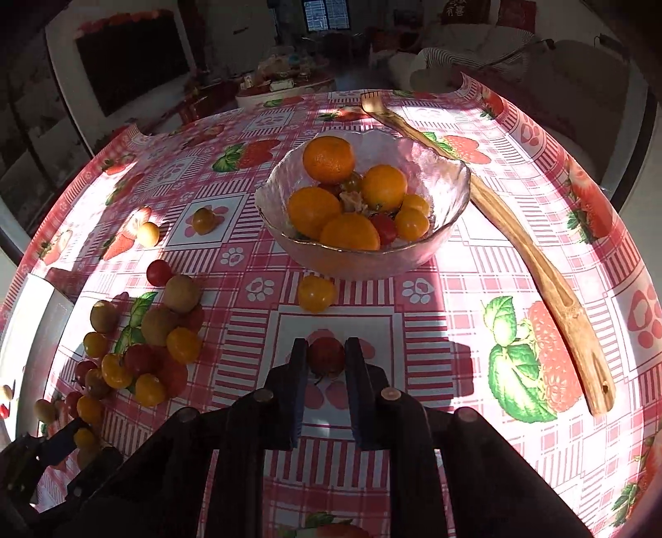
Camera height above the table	0.126 m
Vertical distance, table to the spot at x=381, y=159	0.028 m
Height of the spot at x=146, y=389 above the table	0.015 m
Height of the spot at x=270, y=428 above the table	0.046 m
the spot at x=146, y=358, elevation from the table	0.015 m
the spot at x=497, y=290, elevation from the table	0.000 m
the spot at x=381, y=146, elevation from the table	0.038 m
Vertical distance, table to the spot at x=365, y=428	0.044 m
